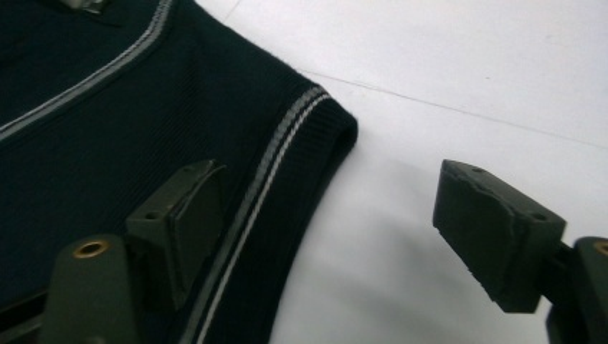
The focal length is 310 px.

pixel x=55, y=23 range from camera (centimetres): 17.0
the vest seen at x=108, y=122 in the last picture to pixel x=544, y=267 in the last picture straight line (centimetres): 15.8
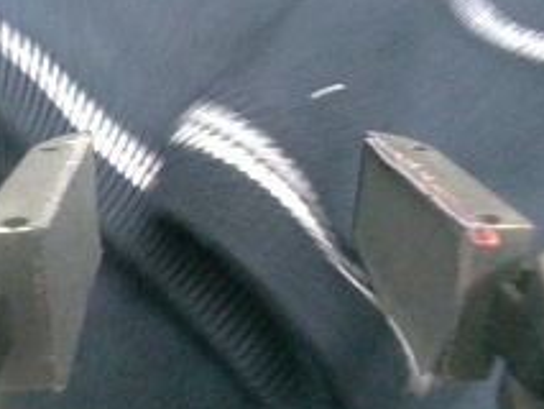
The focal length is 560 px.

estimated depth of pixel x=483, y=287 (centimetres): 8.6
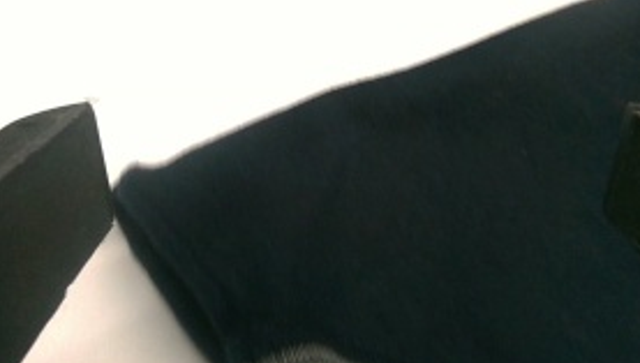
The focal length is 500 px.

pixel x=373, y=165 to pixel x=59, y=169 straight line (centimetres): 16.0
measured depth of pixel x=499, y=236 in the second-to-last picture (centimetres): 8.4
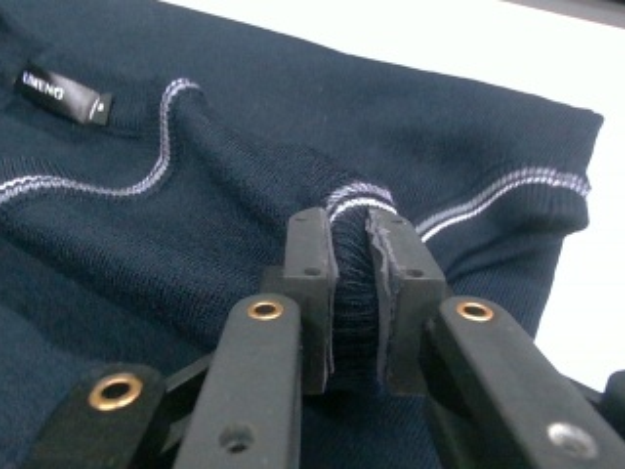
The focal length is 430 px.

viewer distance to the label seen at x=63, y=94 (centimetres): 20.7
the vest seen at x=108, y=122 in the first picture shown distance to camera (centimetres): 13.5
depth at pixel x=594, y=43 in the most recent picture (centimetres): 34.6
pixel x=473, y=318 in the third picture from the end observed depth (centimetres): 8.8
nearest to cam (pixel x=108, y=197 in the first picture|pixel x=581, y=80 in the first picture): pixel x=108, y=197 in the first picture
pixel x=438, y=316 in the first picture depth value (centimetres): 10.2
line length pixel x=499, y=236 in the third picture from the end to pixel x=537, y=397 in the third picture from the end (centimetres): 2.2
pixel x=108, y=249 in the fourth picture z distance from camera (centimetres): 14.7
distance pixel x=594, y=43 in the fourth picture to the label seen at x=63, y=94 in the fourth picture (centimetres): 39.0
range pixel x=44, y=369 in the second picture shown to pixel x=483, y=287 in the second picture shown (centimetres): 6.7
